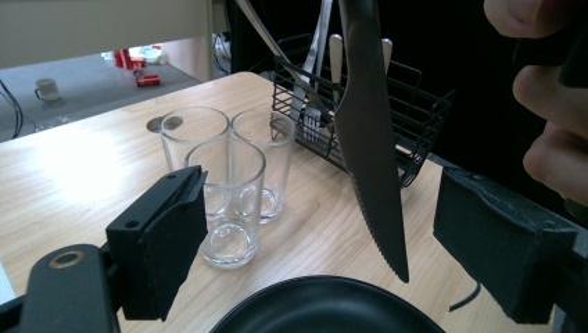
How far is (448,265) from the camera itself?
32.1 centimetres

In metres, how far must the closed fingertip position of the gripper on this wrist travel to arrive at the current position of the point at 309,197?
0.264

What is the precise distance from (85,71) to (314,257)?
7.524ft

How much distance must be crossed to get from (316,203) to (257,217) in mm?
125

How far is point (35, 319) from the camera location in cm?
4.5

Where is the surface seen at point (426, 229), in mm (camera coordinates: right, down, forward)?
(158, 75, 357)

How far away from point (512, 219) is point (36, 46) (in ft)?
5.597

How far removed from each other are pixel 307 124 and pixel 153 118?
0.242m

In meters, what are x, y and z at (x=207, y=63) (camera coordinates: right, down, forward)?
(-0.559, -0.671, 1.953)

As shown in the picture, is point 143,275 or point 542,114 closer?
point 143,275

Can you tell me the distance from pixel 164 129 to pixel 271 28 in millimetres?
1377

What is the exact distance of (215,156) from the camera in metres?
0.268

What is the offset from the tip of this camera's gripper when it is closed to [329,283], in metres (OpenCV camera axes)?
(0.020, 0.090, 0.135)

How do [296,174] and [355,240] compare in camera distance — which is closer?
[355,240]

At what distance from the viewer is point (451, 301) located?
0.288 m

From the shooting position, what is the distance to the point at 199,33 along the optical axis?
180.6cm

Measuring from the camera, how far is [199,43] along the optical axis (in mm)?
1918

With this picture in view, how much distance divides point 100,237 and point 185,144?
0.140 m

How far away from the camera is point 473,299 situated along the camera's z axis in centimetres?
29.3

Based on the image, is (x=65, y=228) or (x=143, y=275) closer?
(x=143, y=275)

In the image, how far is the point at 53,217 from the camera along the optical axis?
12.16 inches

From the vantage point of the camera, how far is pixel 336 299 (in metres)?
0.248

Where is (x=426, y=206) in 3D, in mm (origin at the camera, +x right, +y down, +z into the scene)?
(172, 51, 389)

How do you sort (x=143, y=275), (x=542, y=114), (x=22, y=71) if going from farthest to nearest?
(x=22, y=71) > (x=542, y=114) > (x=143, y=275)

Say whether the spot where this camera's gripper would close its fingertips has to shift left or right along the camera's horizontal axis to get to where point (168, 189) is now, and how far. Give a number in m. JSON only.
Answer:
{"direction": "left", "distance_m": 0.041}

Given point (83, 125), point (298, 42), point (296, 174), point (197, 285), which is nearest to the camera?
point (197, 285)

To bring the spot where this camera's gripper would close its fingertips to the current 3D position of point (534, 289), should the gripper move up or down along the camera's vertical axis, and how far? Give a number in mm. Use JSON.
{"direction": "down", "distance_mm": 18}
